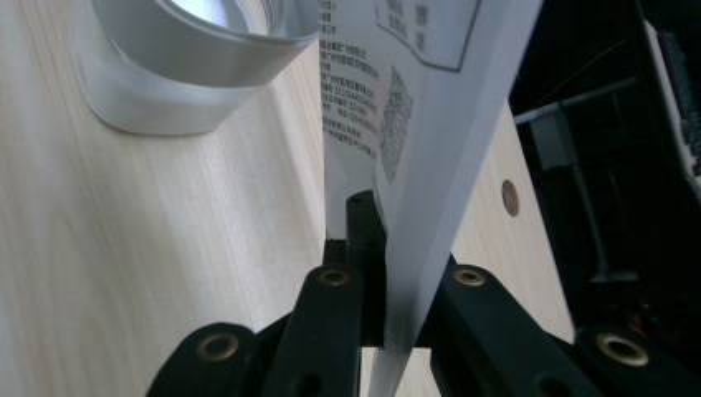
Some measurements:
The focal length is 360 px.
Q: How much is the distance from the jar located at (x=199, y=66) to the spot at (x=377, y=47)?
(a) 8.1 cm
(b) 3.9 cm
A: (a)
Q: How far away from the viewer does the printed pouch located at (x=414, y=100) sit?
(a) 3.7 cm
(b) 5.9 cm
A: (b)
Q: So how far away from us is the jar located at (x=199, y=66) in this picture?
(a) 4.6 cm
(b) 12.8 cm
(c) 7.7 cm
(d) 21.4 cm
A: (b)
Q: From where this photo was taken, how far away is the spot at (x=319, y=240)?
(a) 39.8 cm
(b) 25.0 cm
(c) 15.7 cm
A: (b)
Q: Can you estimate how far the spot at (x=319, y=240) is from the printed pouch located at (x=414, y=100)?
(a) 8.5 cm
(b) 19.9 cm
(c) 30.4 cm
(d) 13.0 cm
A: (b)
